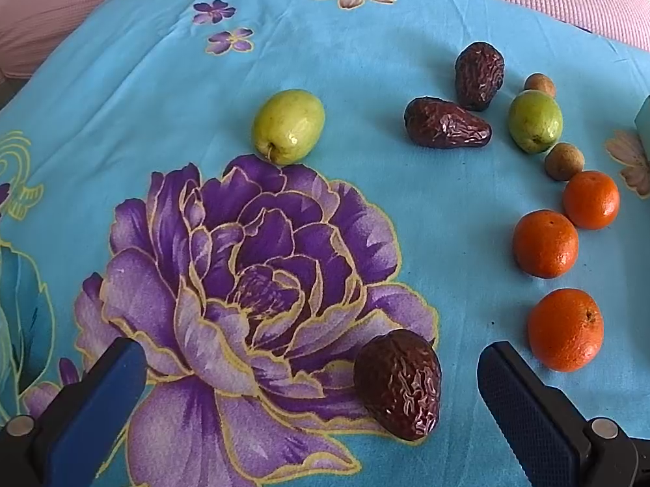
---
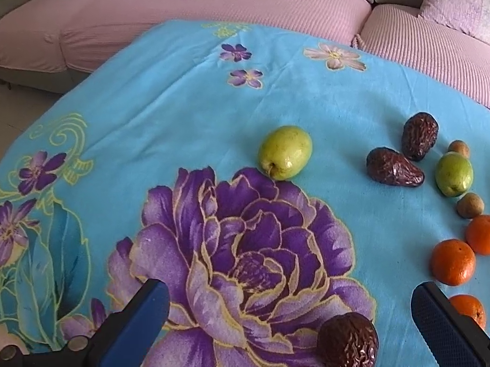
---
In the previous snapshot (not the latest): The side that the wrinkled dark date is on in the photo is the right.
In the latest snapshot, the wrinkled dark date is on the right.
